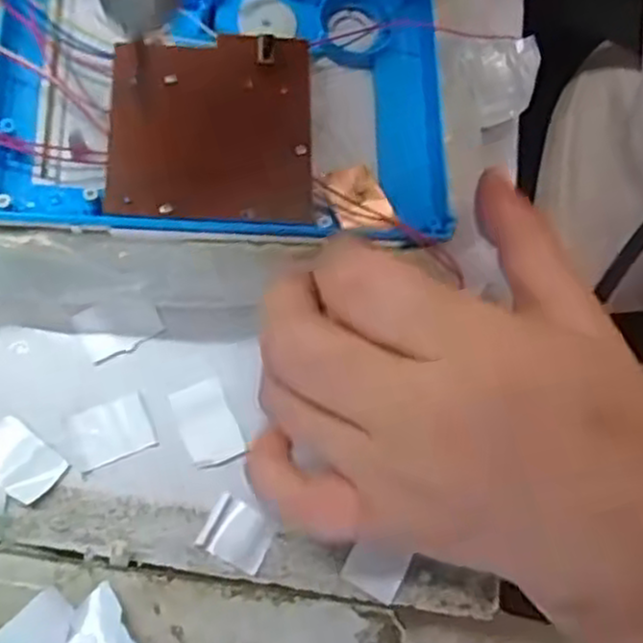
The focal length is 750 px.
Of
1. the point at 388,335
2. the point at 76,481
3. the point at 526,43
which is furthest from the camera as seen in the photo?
the point at 526,43

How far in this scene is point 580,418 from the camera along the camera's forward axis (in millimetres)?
208

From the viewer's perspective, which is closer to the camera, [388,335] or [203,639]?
[388,335]

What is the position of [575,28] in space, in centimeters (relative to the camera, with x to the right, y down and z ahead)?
(13.8, -16.2, 41.3)

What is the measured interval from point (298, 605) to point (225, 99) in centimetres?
17.7

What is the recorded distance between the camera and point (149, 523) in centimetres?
26.5

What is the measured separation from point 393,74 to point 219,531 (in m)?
0.186

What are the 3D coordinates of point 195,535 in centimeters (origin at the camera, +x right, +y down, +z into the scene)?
(-4.5, 7.5, 26.7)

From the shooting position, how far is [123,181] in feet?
0.816

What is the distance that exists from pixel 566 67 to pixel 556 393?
0.895 ft

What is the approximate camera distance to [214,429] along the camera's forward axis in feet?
0.908

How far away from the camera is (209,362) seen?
28.3 centimetres

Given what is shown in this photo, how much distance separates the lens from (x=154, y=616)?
24.8 cm

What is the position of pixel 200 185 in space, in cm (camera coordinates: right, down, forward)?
(-4.3, -4.8, 25.7)

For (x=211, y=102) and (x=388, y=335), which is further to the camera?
(x=211, y=102)

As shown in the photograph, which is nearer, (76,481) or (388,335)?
(388,335)

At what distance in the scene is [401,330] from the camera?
0.202 m

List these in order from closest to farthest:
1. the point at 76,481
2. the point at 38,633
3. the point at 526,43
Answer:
1. the point at 38,633
2. the point at 76,481
3. the point at 526,43

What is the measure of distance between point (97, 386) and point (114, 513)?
0.045m

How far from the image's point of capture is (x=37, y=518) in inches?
10.09

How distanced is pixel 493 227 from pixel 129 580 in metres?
0.167

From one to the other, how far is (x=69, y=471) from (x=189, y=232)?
95 millimetres

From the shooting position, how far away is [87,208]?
0.246 m
